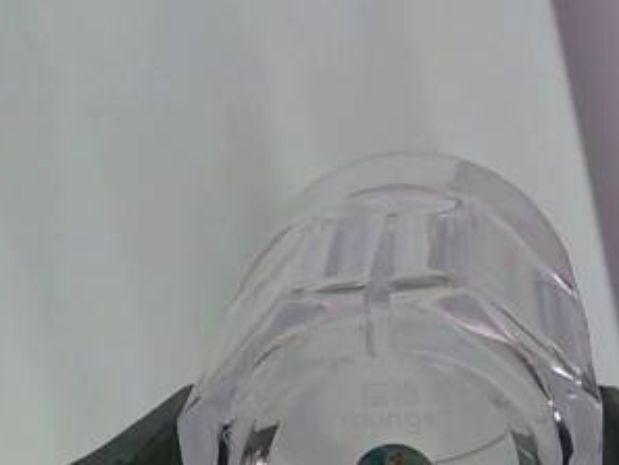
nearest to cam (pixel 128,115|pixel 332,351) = pixel 332,351
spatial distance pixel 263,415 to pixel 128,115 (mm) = 334
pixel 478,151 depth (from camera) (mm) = 671
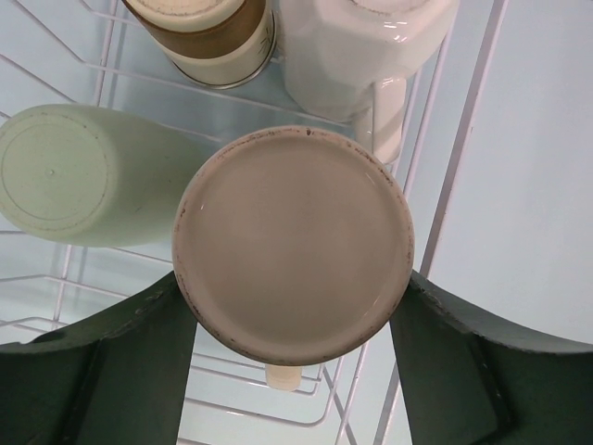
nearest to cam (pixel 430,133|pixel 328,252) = pixel 328,252
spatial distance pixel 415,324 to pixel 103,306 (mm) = 251
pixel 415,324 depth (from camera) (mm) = 108
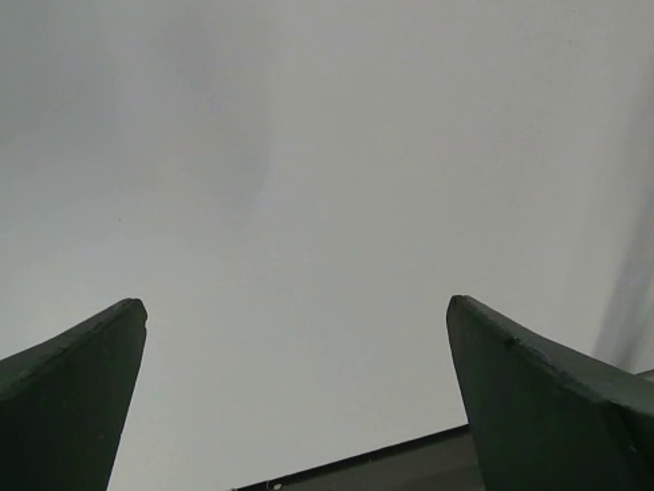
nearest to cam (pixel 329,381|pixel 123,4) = pixel 123,4
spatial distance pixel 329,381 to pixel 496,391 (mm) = 216
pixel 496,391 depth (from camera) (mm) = 114
